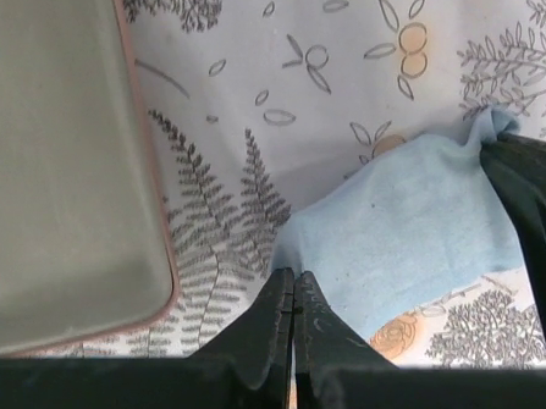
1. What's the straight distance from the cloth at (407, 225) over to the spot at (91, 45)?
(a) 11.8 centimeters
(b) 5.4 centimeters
a
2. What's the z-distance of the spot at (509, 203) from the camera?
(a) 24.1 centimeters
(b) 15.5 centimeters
b
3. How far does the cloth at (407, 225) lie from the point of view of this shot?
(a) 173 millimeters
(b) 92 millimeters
a
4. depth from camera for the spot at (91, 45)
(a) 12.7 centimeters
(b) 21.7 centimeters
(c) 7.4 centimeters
a
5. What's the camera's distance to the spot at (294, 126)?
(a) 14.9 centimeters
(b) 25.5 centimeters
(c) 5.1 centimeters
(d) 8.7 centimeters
a
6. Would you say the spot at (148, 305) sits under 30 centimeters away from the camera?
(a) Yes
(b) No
a
